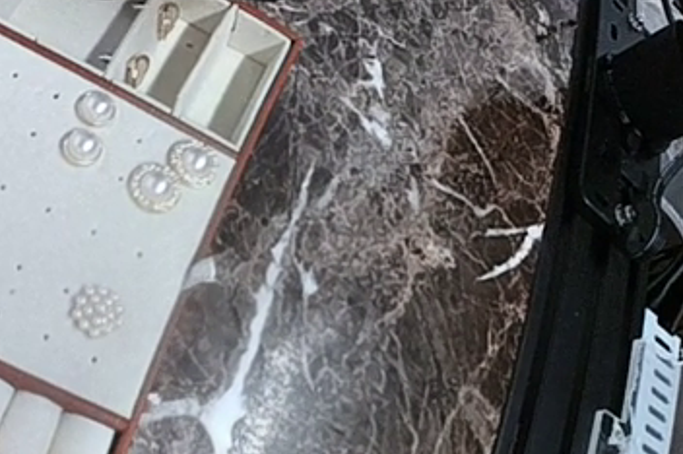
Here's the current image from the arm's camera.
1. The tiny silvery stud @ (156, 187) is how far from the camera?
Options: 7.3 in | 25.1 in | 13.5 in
7.3 in
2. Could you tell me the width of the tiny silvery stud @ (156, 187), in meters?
0.015 m
